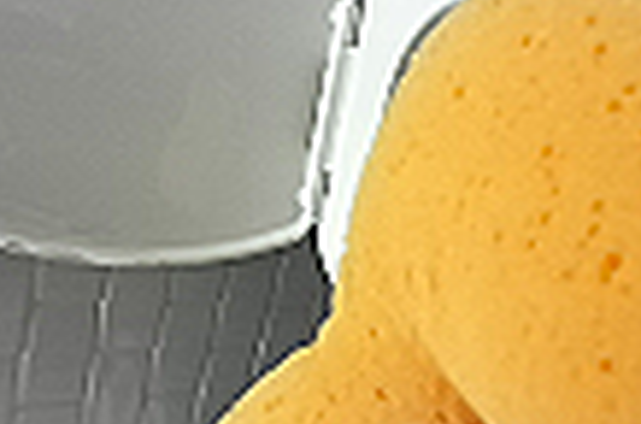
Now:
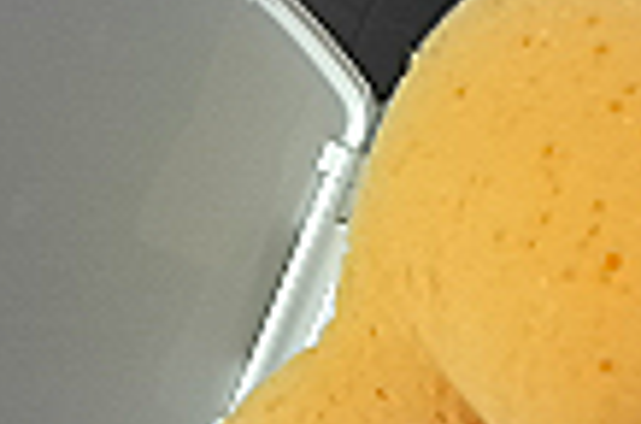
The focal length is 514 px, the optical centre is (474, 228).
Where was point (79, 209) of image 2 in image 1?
[197, 50]
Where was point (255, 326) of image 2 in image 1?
[303, 125]
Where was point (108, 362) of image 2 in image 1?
[223, 148]
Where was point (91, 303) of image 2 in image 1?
[209, 110]
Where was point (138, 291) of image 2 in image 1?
[233, 102]
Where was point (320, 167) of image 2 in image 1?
[324, 19]
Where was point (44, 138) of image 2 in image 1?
[175, 8]
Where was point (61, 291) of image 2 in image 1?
[194, 102]
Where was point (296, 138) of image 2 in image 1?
[307, 1]
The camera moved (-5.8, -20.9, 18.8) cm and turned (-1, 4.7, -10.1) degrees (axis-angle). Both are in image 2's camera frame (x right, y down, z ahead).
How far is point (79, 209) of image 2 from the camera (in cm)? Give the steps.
Same point in image 1: (197, 50)
Lens distortion: small
Corrected for the turn = (197, 50) rotated by (1, -4.7, 10.1) degrees = (177, -21)
Parallax in y = -21 − 209 = -230 px
Pixels from centre = -21 − 228 = -249 px
Depth = (focal length × move down − pixels from centre × move ahead) ÷ parallax = (514 × (-20.9) − (-249) × 18.8) ÷ (-230) = (-10742.6 − (-4681.2)) ÷ (-230) = -6061.4 ÷ (-230) = 26.4 cm
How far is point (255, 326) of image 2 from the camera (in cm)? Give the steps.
Same point in image 1: (303, 125)
Lens distortion: small
Corrected for the turn = (303, 125) rotated by (1, -4.7, 10.1) degrees = (277, 79)
Parallax in y = 79 − 326 = -247 px
Pixels from centre = 79 − 228 = -149 px
Depth = (focal length × move down − pixels from centre × move ahead) ÷ parallax = (514 × (-20.9) − (-149) × 18.8) ÷ (-247) = (-10742.6 − (-2801.2)) ÷ (-247) = -7941.4 ÷ (-247) = 32.2 cm
